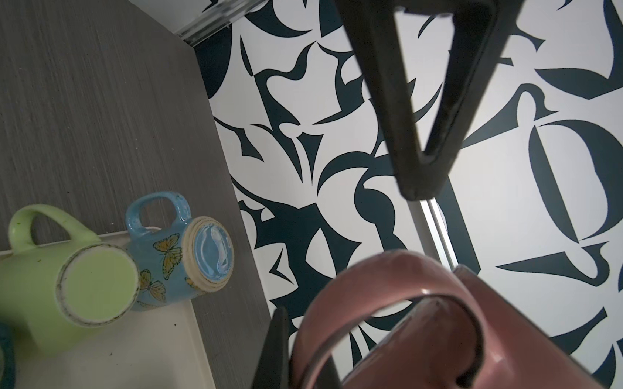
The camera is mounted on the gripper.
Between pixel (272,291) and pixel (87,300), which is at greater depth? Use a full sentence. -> Measured from the camera, the farther of pixel (272,291) and pixel (87,300) is pixel (272,291).
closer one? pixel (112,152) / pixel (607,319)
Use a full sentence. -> Between pixel (112,152) and pixel (607,319), the one that comes first in depth is pixel (112,152).
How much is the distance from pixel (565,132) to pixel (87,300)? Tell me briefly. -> The straight-line distance between pixel (565,132) and pixel (87,300) is 71.6 cm.
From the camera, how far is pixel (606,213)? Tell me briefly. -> The depth at pixel (606,213) is 44.6 cm.
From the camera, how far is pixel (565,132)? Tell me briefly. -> Pixel (565,132) sits 46.1 cm from the camera.
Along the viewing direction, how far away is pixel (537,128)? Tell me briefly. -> The range from the camera to pixel (537,128) is 47.3 cm.
